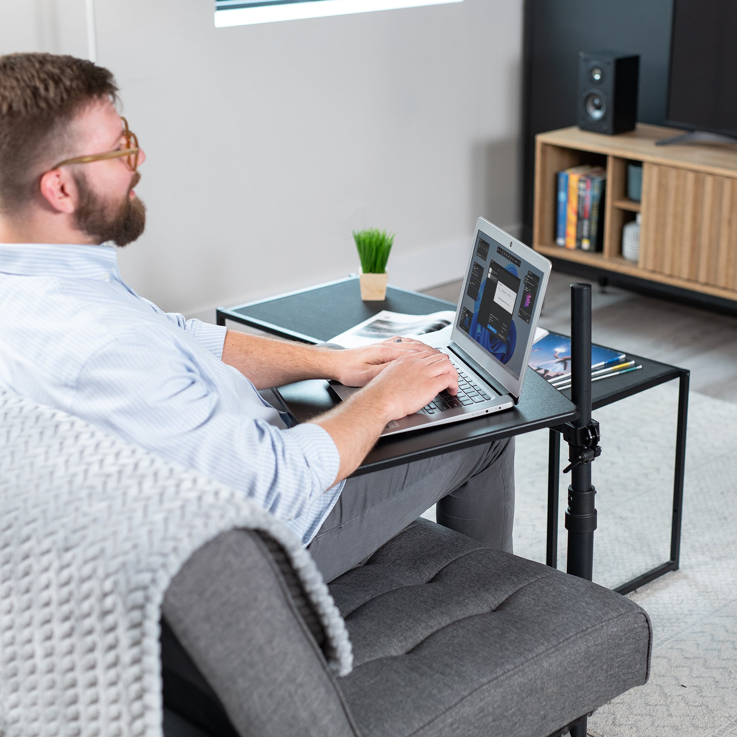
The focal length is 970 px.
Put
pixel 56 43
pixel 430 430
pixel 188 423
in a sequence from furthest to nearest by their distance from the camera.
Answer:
pixel 56 43 > pixel 430 430 > pixel 188 423

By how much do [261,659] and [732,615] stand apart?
1410 mm

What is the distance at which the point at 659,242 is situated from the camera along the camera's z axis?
3.75 m

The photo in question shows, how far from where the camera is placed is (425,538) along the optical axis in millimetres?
1669

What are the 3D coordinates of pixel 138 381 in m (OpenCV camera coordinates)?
(-0.29, 0.02, 1.23)

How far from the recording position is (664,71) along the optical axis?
400cm

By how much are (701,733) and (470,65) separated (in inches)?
125

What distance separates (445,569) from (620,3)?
3195mm

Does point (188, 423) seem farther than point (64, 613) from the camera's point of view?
Yes

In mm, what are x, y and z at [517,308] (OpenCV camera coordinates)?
(244, -99, 1602)

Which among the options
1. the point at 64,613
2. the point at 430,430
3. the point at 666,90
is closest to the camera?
the point at 64,613

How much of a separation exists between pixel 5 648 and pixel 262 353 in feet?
2.61

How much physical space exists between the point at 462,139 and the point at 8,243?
3223mm

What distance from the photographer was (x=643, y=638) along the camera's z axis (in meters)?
1.45

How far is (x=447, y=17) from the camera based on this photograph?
410cm

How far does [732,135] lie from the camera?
363cm

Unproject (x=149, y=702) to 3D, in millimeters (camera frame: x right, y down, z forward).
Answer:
(-222, 338, 986)

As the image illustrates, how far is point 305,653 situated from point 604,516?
1.59 m

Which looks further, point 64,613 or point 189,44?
point 189,44

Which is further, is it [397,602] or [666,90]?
[666,90]

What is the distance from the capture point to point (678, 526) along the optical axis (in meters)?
2.22

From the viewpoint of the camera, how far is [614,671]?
56.0 inches

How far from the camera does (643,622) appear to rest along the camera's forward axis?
57.0 inches
